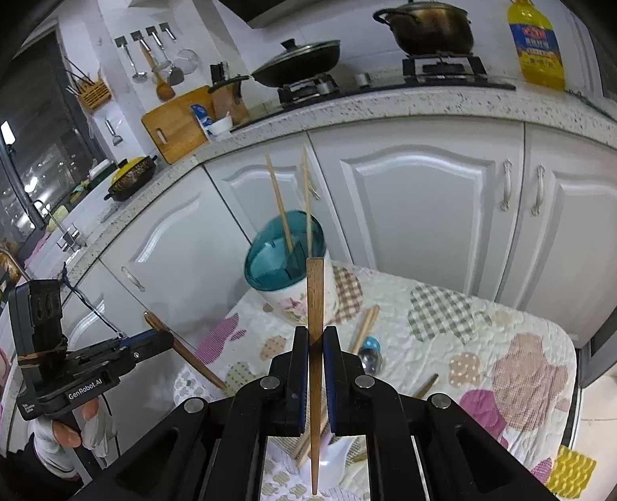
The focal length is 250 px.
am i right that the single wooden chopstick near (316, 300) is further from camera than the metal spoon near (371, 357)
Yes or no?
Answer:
no
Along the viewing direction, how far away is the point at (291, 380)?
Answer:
7.8 cm
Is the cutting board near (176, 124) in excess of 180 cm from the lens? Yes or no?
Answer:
no
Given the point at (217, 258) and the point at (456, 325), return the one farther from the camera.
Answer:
the point at (217, 258)
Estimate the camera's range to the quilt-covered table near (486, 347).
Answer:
23.3 cm
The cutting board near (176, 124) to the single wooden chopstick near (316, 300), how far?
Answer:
113.3 cm
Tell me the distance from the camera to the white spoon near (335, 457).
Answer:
19.9 cm
